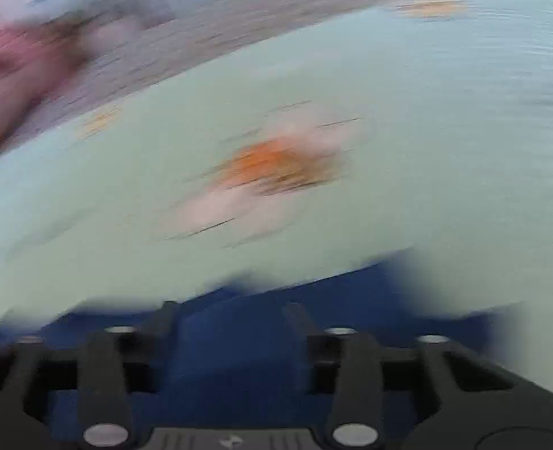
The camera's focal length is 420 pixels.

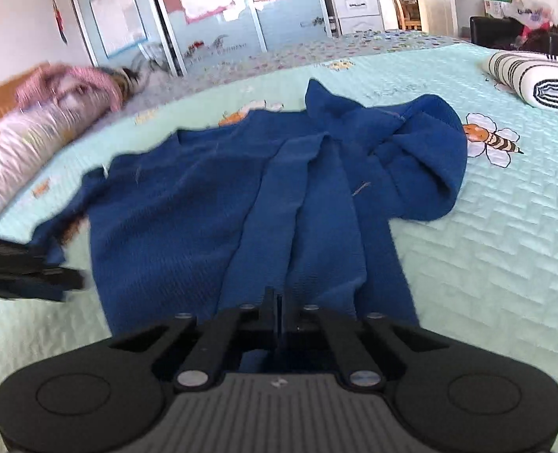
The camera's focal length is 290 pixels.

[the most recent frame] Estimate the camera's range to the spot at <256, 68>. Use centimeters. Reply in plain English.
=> Roughly 94.9 cm.
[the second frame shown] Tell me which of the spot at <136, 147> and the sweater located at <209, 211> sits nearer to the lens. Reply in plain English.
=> The sweater located at <209, 211>, by the look of it.
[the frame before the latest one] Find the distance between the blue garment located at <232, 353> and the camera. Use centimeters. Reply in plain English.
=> The depth is 19.1 cm.
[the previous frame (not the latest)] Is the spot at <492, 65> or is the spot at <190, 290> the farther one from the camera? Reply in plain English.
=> The spot at <492, 65>, by depth.
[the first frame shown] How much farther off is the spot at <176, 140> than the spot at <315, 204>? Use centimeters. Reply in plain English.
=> Around 17.7 cm, I think.
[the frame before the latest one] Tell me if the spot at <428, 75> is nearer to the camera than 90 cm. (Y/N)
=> Y
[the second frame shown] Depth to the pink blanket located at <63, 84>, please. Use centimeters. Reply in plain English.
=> The camera is 87.9 cm from the pink blanket located at <63, 84>.
